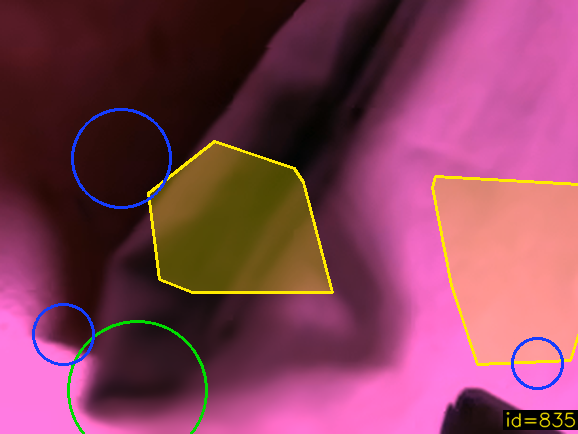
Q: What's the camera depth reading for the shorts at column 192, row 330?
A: Judging by eye, the shorts at column 192, row 330 are 0.134 m from the camera.
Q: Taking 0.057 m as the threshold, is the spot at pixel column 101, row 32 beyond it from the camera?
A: Yes.
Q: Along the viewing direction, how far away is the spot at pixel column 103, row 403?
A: Along the camera's viewing axis, the spot at pixel column 103, row 403 is 0.122 m out.
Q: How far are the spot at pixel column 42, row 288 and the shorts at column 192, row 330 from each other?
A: Measured point to point, the spot at pixel column 42, row 288 and the shorts at column 192, row 330 are 0.034 m apart.
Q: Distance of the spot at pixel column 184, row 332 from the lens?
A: Judging by eye, the spot at pixel column 184, row 332 is 0.133 m from the camera.
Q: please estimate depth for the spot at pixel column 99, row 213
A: In this image, the depth of the spot at pixel column 99, row 213 is roughly 0.121 m.
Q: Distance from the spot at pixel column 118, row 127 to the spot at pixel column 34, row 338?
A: The actual distance between the spot at pixel column 34, row 338 and the spot at pixel column 118, row 127 is close to 0.046 m.
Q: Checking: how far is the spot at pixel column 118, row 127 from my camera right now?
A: The depth at the spot at pixel column 118, row 127 is 0.120 m.
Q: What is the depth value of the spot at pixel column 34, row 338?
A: The distance from the camera to the spot at pixel column 34, row 338 is 0.117 m.
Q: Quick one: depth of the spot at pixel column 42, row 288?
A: In this image, the depth of the spot at pixel column 42, row 288 is roughly 0.116 m.
